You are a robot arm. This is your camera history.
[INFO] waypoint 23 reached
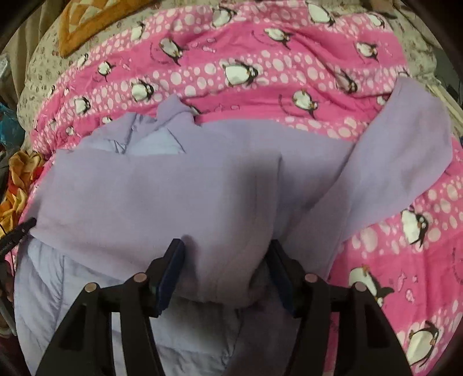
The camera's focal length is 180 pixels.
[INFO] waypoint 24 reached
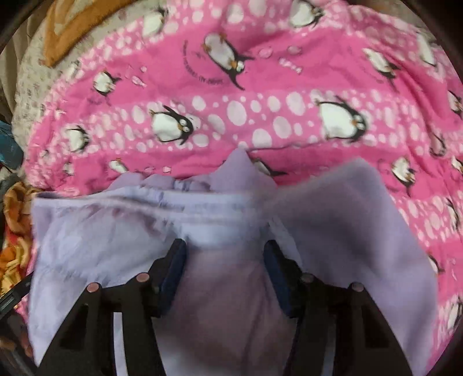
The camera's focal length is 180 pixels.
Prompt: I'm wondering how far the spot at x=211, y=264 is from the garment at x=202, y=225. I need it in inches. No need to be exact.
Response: 1 inch

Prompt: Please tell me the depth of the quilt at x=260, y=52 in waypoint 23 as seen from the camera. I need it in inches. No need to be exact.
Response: 8 inches

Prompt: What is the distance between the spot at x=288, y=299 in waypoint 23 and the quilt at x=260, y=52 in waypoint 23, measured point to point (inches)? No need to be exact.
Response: 12 inches

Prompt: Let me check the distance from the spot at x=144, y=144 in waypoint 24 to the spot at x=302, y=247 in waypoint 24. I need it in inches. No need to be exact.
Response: 8 inches

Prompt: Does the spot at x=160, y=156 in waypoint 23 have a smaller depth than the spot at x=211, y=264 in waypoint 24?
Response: no

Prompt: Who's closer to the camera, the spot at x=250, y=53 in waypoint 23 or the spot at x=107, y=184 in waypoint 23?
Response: the spot at x=107, y=184 in waypoint 23

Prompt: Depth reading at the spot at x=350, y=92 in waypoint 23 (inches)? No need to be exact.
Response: 8 inches

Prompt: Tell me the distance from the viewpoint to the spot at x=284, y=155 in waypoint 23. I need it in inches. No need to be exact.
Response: 6 inches

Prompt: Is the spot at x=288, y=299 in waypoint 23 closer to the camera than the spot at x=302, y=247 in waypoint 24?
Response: yes

